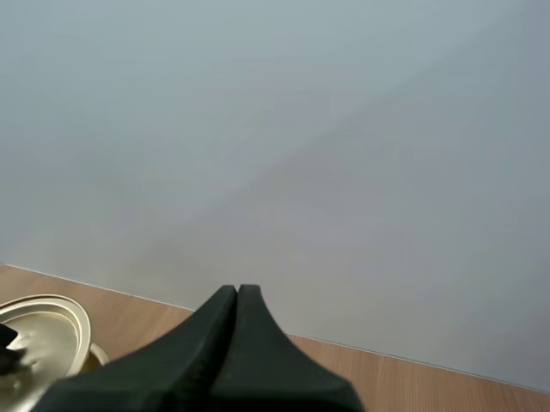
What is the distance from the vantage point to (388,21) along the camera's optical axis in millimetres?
259

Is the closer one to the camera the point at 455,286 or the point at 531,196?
the point at 531,196

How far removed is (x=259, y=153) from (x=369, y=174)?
0.380ft

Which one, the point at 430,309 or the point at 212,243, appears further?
the point at 212,243

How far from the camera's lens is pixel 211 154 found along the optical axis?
0.38 metres

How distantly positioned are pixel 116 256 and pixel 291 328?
1.000 feet

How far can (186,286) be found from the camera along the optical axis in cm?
52.8

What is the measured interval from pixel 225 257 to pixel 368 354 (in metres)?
0.25

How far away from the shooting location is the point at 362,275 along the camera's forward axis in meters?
0.41

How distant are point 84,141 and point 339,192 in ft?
1.07

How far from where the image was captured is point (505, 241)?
0.33 meters

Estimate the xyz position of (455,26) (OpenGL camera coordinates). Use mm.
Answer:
(134, 139, -249)

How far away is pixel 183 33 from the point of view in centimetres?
30.9

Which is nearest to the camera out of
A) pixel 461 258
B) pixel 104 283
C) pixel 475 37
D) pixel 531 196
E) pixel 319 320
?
pixel 475 37

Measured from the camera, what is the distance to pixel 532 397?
1.373 ft

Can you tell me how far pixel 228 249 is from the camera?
0.45 meters

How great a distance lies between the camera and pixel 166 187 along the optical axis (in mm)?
425

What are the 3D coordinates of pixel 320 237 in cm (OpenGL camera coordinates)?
(5.1, -3.3, -39.5)

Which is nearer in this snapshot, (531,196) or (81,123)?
(531,196)

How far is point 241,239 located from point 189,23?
0.820 feet

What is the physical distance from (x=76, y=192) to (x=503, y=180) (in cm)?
53.0

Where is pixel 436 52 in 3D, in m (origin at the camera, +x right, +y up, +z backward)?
(0.127, 0.125, -0.262)

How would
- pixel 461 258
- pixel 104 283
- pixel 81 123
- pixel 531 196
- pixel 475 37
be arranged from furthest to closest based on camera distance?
1. pixel 104 283
2. pixel 81 123
3. pixel 461 258
4. pixel 531 196
5. pixel 475 37
